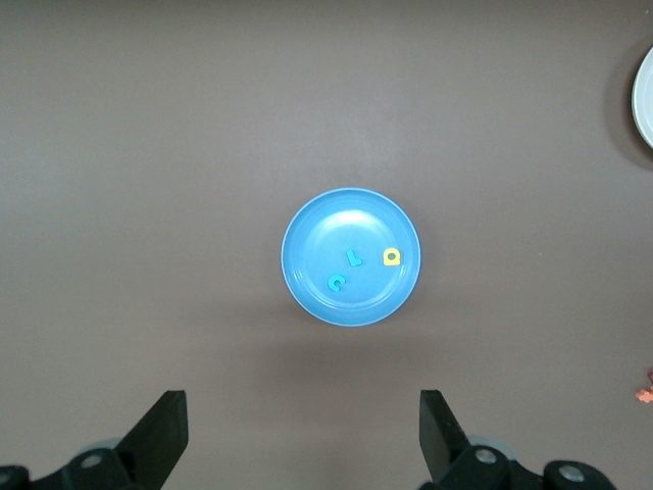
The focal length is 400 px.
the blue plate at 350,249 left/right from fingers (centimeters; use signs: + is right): 4.0
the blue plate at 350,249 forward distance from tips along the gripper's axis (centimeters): 41.3
